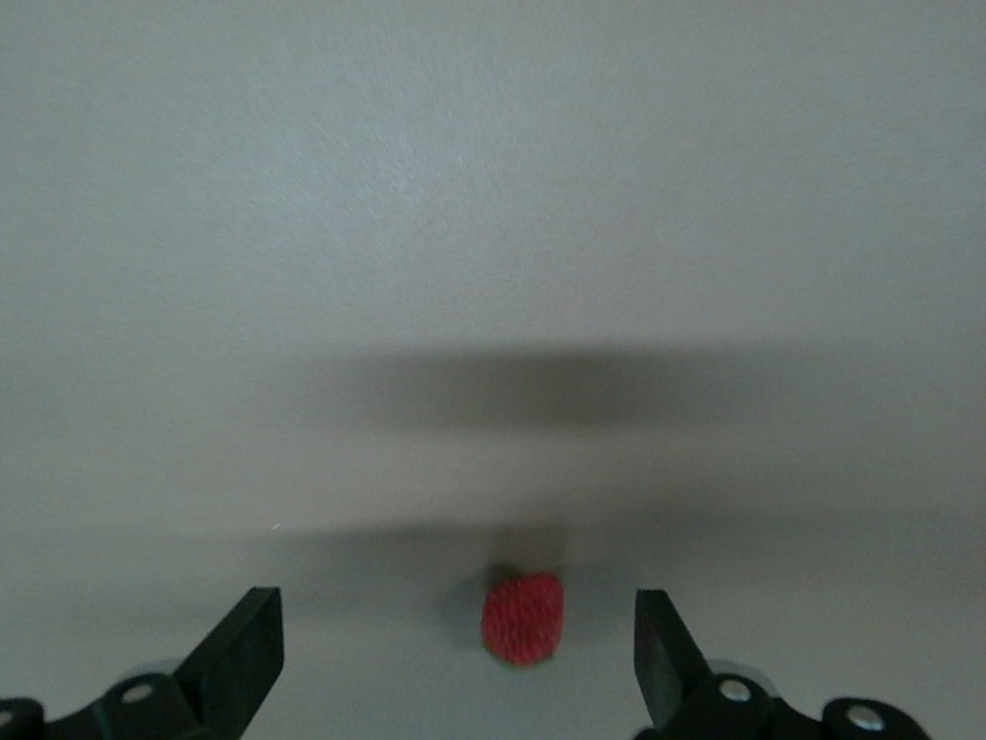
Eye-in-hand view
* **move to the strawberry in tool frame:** Right by 2 centimetres, then down by 3 centimetres, then forward by 5 centimetres
